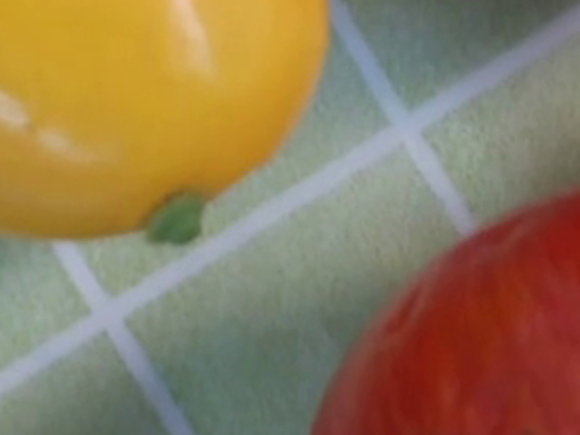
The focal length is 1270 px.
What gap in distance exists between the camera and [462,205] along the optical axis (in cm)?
17.5

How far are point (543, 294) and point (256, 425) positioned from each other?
0.069 metres

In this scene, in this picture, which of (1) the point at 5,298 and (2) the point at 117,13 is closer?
(2) the point at 117,13

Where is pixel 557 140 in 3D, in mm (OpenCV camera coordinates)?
(37, -10, 177)

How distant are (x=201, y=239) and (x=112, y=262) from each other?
12 mm

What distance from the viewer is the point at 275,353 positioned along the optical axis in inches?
6.76

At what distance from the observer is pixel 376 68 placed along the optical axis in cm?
17.6

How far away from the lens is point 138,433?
170 millimetres

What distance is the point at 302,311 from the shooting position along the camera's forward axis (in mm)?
172

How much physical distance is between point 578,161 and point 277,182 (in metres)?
0.041

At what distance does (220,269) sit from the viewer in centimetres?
17.2

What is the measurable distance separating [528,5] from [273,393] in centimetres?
6.3

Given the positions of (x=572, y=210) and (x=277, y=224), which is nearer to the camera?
(x=572, y=210)

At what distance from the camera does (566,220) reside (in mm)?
119

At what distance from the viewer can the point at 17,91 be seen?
0.397 feet

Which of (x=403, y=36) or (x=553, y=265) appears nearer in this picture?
(x=553, y=265)

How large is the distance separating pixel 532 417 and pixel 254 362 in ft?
0.238

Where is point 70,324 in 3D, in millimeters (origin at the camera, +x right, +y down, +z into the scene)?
(-29, 14, 170)

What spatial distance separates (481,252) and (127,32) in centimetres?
3.9

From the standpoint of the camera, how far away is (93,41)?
121 millimetres

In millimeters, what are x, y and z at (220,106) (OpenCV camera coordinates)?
(-7, -11, 127)
